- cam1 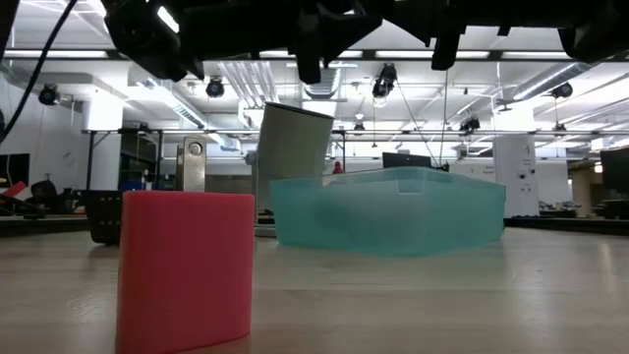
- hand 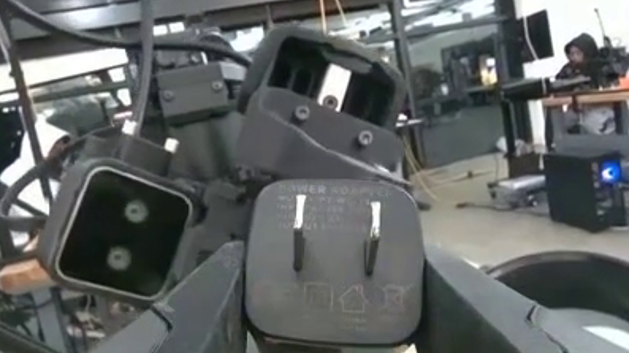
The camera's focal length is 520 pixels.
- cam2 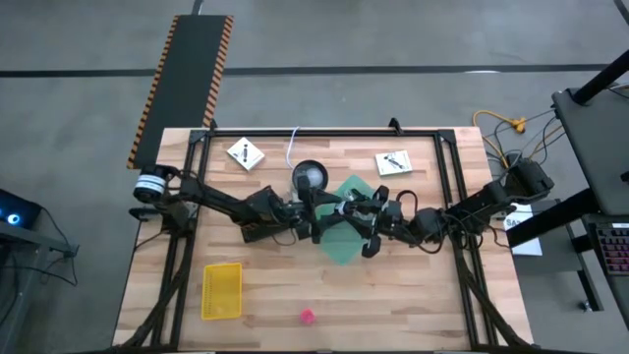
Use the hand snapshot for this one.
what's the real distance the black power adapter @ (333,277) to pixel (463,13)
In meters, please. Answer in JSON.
{"result_m": 5.39}
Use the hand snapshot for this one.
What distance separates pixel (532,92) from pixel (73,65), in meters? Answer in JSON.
{"result_m": 3.47}
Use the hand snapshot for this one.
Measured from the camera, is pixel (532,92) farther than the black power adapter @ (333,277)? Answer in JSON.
{"result": true}
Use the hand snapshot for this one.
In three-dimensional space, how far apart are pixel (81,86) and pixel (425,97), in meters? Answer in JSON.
{"result_m": 3.06}
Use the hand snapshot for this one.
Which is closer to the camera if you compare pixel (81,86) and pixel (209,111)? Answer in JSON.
{"result": "pixel (209,111)"}
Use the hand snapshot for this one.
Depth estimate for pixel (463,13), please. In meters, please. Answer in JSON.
{"result_m": 5.05}
